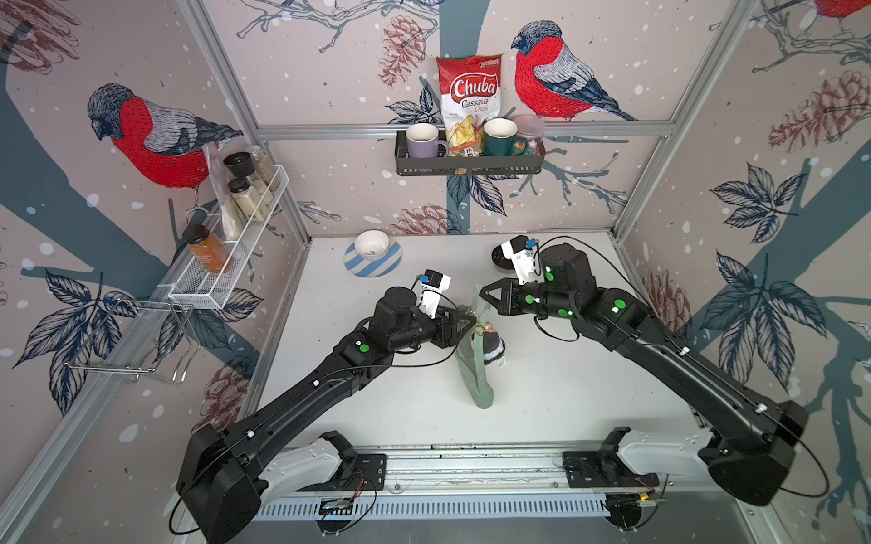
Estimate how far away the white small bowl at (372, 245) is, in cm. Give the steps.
True size ≈ 12.0 cm
Edges: (354, 245), (389, 245)
Size in pixels = 389 - 354 = 35 px
Focal length ≈ 330 px
Depth = focal length * true size / size in pixels = 330 * 12.0 / 35 = 113.1 cm
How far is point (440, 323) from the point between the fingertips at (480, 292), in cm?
10.9
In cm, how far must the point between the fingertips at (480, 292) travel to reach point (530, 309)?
12.8
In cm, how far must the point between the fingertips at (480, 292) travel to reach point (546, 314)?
15.4
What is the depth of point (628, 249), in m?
1.245
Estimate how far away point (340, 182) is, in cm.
110.6
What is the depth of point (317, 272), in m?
1.130
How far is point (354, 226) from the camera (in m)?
1.252
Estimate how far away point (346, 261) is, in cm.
116.0
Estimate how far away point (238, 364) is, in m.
0.893
